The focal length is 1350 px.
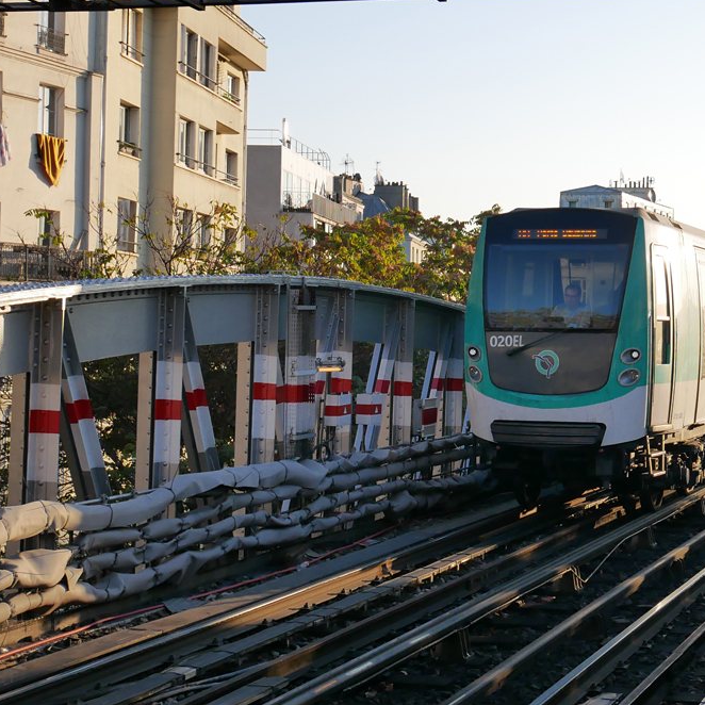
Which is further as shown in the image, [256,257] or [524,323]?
[256,257]

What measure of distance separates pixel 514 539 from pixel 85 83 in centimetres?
2522

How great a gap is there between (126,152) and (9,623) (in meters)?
30.9

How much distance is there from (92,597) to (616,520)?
9.27m

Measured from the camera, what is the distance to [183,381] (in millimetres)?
14009

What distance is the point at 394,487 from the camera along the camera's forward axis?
1619cm

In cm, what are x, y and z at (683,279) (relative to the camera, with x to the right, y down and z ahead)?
(434, -96, 1756)

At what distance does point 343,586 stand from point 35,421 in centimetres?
310

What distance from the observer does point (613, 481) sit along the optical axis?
17.6m

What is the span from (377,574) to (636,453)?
15.9ft

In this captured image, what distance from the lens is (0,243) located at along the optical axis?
33538 millimetres

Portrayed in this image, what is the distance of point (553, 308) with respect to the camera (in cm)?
1597

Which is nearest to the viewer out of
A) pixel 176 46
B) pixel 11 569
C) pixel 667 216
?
pixel 11 569

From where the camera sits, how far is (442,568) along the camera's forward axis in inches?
508

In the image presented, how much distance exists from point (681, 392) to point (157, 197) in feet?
85.0

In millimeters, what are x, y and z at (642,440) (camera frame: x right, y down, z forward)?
(3480, 1054, 16110)

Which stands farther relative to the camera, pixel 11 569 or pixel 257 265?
pixel 257 265

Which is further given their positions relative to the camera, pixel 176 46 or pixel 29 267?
pixel 176 46

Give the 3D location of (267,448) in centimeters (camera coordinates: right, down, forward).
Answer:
(-95, 109, 1532)

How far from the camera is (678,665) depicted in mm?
9416

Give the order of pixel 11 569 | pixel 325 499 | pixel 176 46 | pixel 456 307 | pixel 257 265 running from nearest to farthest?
pixel 11 569 < pixel 325 499 < pixel 456 307 < pixel 257 265 < pixel 176 46

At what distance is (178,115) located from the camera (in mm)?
41066

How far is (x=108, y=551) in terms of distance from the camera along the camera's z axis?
36.8 ft
